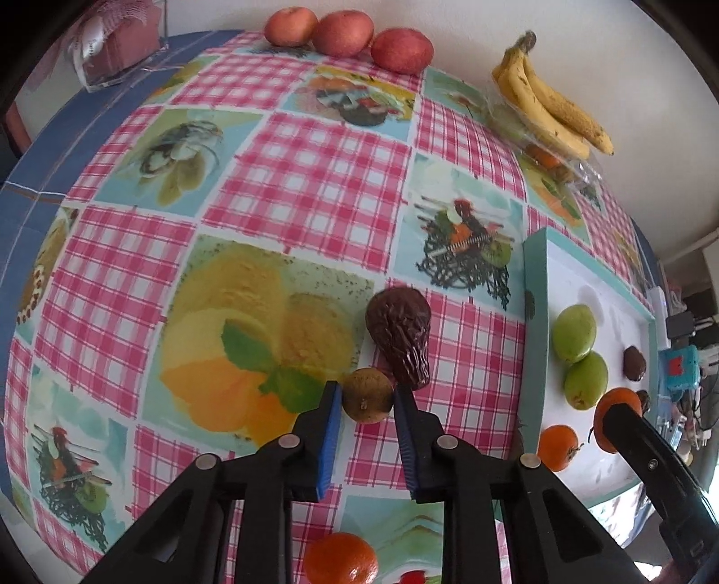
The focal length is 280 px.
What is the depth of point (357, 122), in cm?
18.8
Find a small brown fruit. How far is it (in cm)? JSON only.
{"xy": [367, 395], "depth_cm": 11.9}
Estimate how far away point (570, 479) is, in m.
0.162
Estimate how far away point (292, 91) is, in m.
0.183
